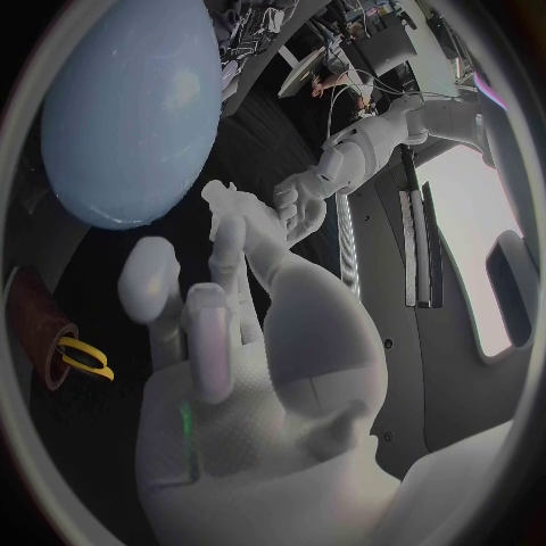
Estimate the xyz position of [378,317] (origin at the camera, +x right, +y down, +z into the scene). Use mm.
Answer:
(1067, 355, 1240)

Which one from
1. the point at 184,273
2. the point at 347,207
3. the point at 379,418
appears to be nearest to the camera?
the point at 184,273

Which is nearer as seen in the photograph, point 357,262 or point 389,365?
point 389,365

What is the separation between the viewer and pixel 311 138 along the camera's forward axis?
225.8cm

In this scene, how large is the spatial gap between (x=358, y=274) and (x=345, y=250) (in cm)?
33.2

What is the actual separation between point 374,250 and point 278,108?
2.164m

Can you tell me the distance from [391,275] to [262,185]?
4.777ft

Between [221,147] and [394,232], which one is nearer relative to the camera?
[221,147]

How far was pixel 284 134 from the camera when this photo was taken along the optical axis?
168.5 cm

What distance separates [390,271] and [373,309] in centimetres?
39.2

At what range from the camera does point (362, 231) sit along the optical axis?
1.850m

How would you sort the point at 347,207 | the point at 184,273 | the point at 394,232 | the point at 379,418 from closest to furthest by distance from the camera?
1. the point at 184,273
2. the point at 379,418
3. the point at 394,232
4. the point at 347,207

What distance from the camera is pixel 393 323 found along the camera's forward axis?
110.4cm

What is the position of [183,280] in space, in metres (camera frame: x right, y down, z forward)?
(-0.352, 0.026, 0.578)

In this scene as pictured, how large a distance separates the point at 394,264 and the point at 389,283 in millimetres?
195

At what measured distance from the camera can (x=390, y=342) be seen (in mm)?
1052

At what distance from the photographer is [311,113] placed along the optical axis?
1.965 meters

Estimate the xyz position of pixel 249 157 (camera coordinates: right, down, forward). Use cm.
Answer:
(-14.6, -71.2, 105.2)

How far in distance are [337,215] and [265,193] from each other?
1.623 metres

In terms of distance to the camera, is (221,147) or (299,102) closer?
(221,147)

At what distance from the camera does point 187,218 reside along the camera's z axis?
63.4 centimetres

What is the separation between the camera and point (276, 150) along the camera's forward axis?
1.395 m

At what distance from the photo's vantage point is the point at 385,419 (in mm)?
806
